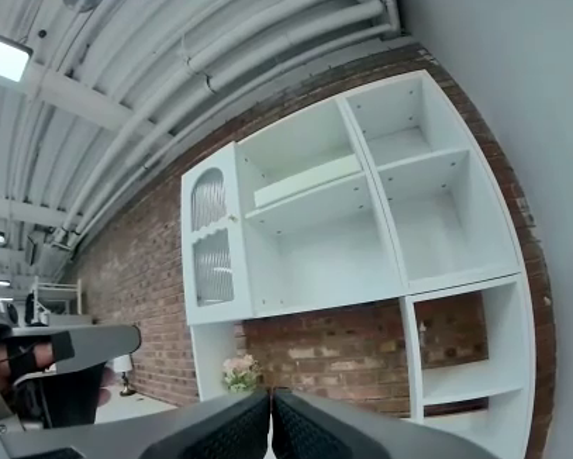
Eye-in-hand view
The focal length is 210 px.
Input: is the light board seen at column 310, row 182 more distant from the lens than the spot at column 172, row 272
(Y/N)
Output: N
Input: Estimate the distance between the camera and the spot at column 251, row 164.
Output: 89.2 cm
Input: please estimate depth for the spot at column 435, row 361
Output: 55.4 cm
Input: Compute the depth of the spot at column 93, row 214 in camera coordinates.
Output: 183.3 cm
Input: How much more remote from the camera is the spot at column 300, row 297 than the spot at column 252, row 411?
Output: 70.4 cm
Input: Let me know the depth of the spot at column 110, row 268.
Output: 178.2 cm
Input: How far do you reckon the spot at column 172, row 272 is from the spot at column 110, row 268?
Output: 117.8 cm
